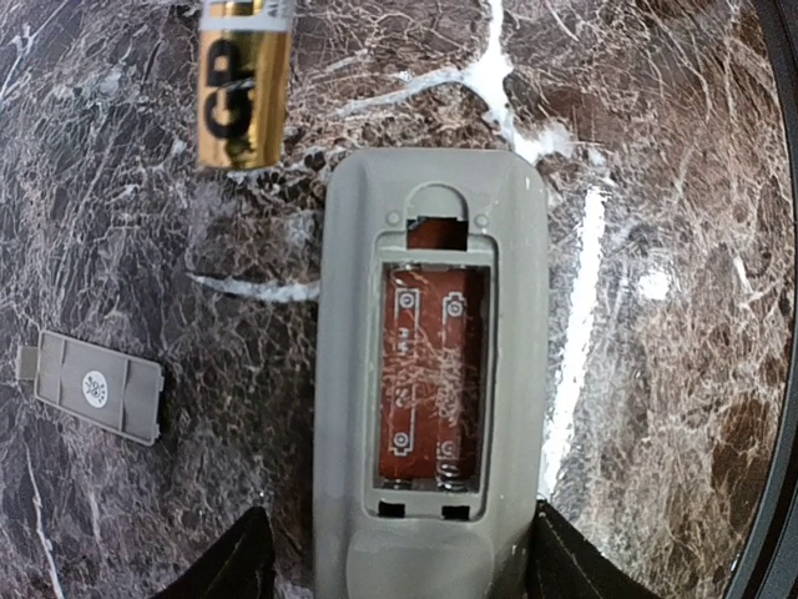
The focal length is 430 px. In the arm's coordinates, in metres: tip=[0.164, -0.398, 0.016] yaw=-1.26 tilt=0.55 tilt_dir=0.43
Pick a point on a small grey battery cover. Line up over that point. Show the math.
Small grey battery cover: at (97, 387)
Where the gripper would land: (398, 527)
Offset right in the picture ~ -0.089 m
Offset up in the picture ~ 0.032 m
Picture right, in the arm's axes = (cos(yaw), sin(yaw)) = (cos(-1.26), sin(-1.26)) = (0.306, -0.952)
Picture up, in the arm's axes = (-sin(yaw), cos(yaw)) = (0.952, 0.306)
Move = offset right * picture right + offset up * picture up = -0.089 * (0.306, -0.952) + 0.032 * (0.952, 0.306) = (0.003, 0.095) m
New position = tip + move = (0.164, -0.398) + (0.003, 0.095) = (0.167, -0.303) m
Length of the move = sqrt(0.003**2 + 0.095**2) = 0.095 m
Already lined up (within 0.02 m)? 0.095 >= 0.02, so no
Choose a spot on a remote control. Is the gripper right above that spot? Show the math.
Remote control: at (430, 225)
Where the gripper would land: (398, 527)
Offset right in the picture ~ 0.008 m
Offset up in the picture ~ 0.068 m
Picture right, in the arm's axes = (cos(yaw), sin(yaw)) = (cos(-1.26), sin(-1.26)) = (0.306, -0.952)
Picture up, in the arm's axes = (-sin(yaw), cos(yaw)) = (0.952, 0.306)
Move = offset right * picture right + offset up * picture up = 0.008 * (0.306, -0.952) + 0.068 * (0.952, 0.306) = (0.067, 0.013) m
New position = tip + move = (0.164, -0.398) + (0.067, 0.013) = (0.231, -0.385) m
Length of the move = sqrt(0.067**2 + 0.013**2) = 0.068 m
Lined up (within 0.02 m)? 0.068 >= 0.02, so no
